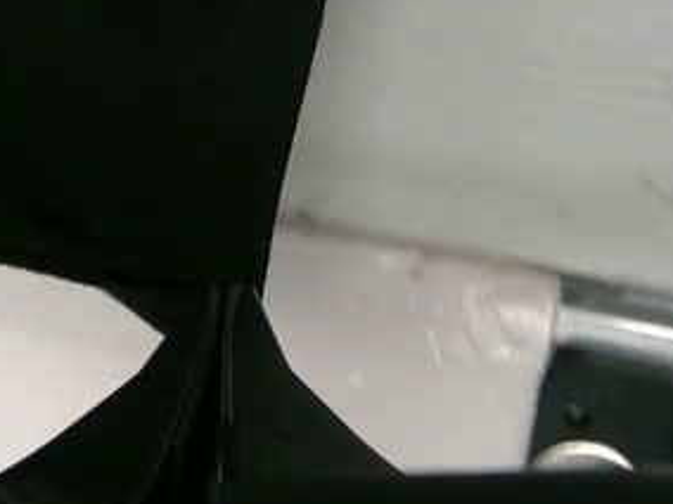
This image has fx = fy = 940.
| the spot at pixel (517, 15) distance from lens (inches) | 8.7 |
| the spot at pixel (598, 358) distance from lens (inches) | 9.4 |
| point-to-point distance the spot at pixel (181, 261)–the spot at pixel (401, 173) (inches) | 2.5 |
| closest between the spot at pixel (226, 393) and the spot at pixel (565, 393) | spot at pixel (226, 393) |
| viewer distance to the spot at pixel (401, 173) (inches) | 9.5 |
